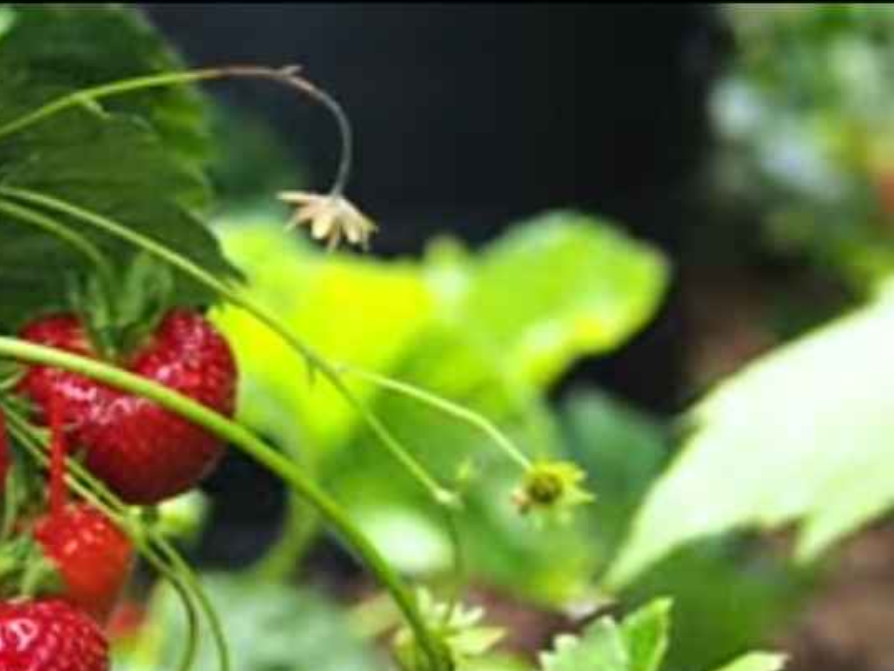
What depth does the camera see the hanging stem at (275, 328) at?
=> 83.0 centimeters.
What depth does the camera see the green stem at (83, 369) at?
=> 78.4 centimeters.
Work out how far the point at (722, 505) is from the camera's viewpoint.
=> 86.9 centimeters.
What distance separates the point at (49, 485) from the camera?
=> 83.2 centimeters.
How far is the point at (861, 490) from where the picture was taken?
=> 83.7 centimeters.
Tell me the distance between the camera and the point at (702, 495).
=> 87.7 centimeters.
